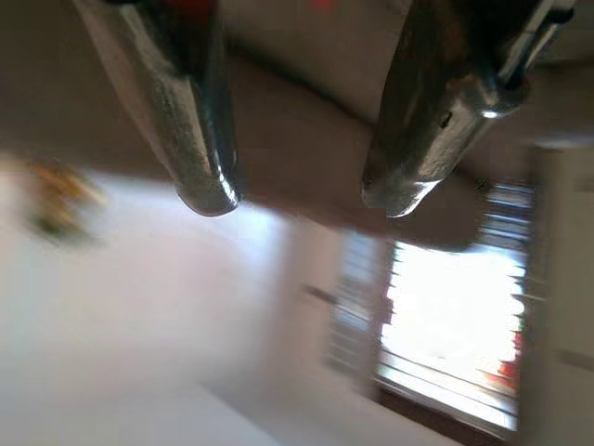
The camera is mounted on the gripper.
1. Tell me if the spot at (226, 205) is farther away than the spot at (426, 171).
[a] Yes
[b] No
[a]
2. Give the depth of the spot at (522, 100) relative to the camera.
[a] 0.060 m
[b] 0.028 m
[a]
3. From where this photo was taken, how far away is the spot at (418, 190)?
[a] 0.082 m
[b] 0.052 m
[a]
